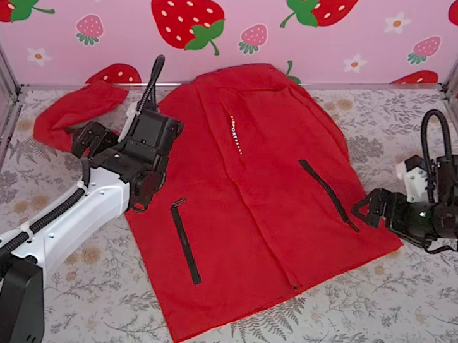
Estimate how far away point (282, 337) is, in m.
0.837
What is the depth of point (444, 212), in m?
0.664
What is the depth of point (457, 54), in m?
1.191
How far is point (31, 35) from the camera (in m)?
1.118
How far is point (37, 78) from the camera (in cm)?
124.0
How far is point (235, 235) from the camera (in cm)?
94.6
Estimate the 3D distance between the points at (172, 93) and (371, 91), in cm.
53.1
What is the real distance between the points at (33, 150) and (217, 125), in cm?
44.5
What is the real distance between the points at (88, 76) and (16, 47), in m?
0.191
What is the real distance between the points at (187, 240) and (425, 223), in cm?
44.9
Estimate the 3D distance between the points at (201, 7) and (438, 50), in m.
0.621
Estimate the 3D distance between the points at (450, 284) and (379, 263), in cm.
13.6
